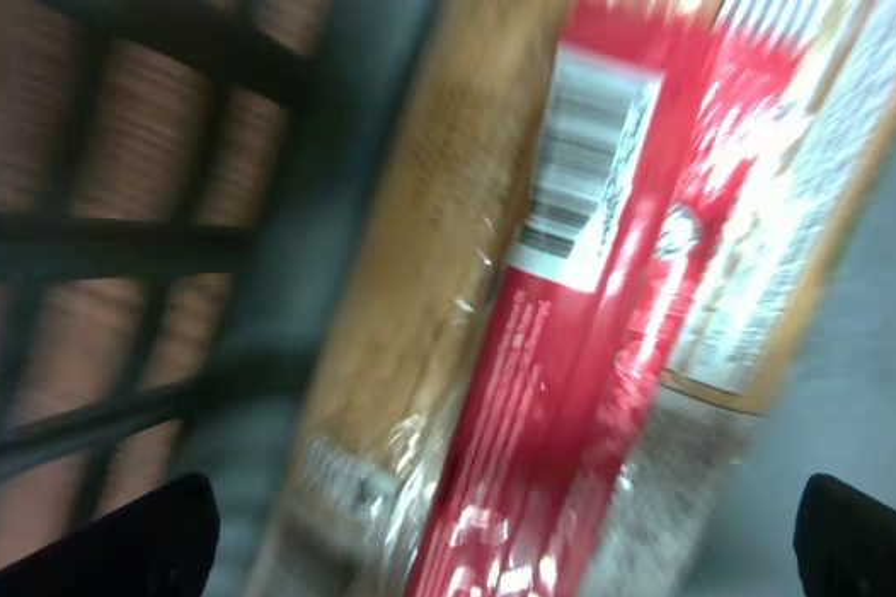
Q: Turning the picture 90 degrees clockwise into portrait, which half would hold the red packet located at 631,65, the top or bottom?
A: Bottom
Q: After spinning the image half a turn, is the barcode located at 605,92 on the left-hand side?
A: Yes
Q: Which side of the image has the barcode in it, right or left?
A: Right
Q: Splitting the image down the middle, would the left piece hold less or more of the red packet located at 631,65 than the right piece?
A: Less
